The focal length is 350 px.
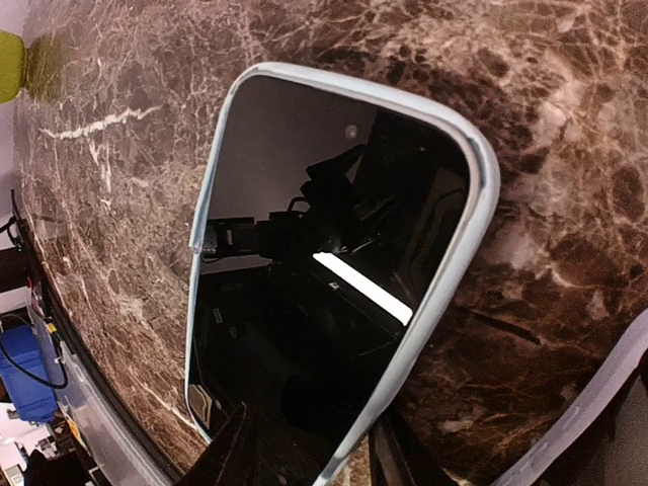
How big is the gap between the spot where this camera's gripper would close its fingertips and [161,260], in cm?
9.9

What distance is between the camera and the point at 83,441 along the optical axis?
53.9 centimetres

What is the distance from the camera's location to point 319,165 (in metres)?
0.08

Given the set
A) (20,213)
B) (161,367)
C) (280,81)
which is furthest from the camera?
(20,213)

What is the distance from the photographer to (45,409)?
0.62 metres

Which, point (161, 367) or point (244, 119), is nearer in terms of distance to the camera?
point (244, 119)

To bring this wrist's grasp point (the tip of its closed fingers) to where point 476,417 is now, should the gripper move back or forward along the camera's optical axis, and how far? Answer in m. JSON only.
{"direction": "back", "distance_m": 0.017}

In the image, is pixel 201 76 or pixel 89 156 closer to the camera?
pixel 201 76

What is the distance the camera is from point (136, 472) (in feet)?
0.99

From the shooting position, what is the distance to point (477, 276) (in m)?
0.07

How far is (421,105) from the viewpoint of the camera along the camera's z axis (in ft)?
0.20

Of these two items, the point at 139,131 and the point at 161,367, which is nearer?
the point at 139,131

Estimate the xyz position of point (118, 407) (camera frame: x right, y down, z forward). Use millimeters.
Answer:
(-182, 152, 264)

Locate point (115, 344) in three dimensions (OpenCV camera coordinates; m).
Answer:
(-0.145, 0.074, 0.218)

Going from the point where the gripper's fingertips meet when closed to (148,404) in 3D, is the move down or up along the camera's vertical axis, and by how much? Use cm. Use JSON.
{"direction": "down", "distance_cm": 6.1}

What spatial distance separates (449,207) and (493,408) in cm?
5.5

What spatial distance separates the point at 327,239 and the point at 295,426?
60 millimetres

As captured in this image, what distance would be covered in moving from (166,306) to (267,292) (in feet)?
0.28

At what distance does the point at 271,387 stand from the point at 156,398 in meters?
0.14

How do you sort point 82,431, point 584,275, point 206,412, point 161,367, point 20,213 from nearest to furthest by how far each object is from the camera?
point 584,275, point 206,412, point 161,367, point 20,213, point 82,431

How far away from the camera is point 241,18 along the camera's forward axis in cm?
9.5

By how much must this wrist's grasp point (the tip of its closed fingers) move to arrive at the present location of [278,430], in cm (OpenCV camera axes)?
(-1.2, 0.9, 0.8)

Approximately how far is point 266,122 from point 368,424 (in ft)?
0.27

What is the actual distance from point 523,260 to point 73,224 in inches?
11.25

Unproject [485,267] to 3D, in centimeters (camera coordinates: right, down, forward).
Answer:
(3.8, 0.5, 7.1)

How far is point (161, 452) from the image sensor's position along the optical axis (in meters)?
0.23

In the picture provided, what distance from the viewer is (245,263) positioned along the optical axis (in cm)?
9.7
